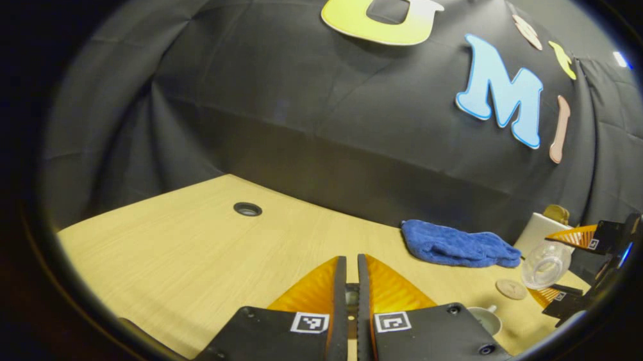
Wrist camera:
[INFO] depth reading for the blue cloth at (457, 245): 364 millimeters
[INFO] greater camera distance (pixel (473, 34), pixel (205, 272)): pixel (473, 34)
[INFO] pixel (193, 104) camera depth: 486 millimeters
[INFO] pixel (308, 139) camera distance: 472 millimeters
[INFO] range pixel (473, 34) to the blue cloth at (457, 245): 687 millimeters
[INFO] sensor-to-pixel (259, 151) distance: 504 millimeters
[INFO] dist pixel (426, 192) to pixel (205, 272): 489 millimeters
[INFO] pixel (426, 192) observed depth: 460 millimeters
